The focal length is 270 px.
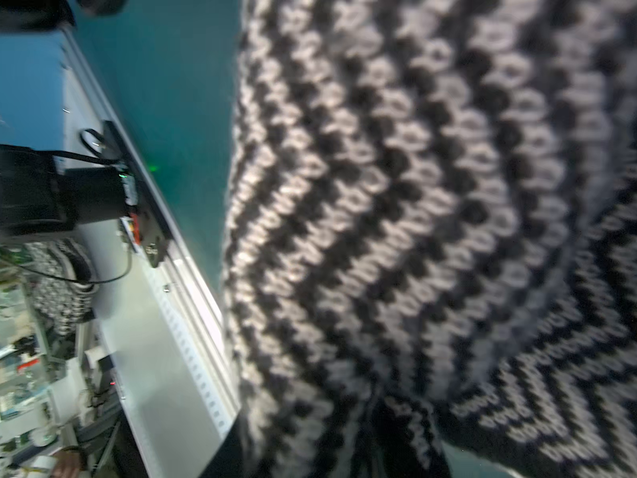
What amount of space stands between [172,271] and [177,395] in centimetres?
18.7

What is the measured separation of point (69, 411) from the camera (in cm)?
75.2

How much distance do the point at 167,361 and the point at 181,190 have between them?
0.256 m

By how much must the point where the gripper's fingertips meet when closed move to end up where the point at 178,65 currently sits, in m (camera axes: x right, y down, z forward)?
(-0.128, -0.193, 0.134)

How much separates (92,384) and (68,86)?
66.8 cm

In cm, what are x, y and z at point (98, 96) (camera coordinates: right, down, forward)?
(-31.9, -19.3, 36.6)

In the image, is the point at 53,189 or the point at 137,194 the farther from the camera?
the point at 137,194

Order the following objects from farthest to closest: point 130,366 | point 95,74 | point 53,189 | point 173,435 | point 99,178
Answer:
point 130,366 > point 173,435 > point 95,74 > point 99,178 > point 53,189

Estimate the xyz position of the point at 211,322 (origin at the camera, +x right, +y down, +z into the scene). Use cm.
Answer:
(-11.6, 8.3, 28.7)

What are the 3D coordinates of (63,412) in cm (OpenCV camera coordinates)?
(-72.1, 45.6, 74.5)

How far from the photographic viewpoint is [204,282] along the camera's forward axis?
280mm

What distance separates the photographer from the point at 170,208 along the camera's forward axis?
29.2 centimetres

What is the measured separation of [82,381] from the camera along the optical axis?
788mm

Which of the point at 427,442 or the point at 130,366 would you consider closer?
the point at 427,442

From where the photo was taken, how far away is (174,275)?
12.67 inches

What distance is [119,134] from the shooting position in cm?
33.5

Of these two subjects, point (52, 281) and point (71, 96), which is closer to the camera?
point (71, 96)

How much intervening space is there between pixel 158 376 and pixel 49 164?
325 mm

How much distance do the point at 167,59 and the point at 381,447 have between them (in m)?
0.312

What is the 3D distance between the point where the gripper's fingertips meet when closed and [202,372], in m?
0.285

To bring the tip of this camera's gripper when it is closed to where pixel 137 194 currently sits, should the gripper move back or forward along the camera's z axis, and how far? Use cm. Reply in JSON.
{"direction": "forward", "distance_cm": 21.3}

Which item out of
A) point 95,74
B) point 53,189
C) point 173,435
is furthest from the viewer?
point 173,435

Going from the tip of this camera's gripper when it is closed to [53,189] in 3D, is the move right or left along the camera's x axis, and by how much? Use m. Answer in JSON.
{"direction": "left", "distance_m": 0.259}

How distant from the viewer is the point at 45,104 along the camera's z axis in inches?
19.20

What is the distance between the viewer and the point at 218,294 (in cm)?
26.8

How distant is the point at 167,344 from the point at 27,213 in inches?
8.74

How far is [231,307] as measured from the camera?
62 millimetres
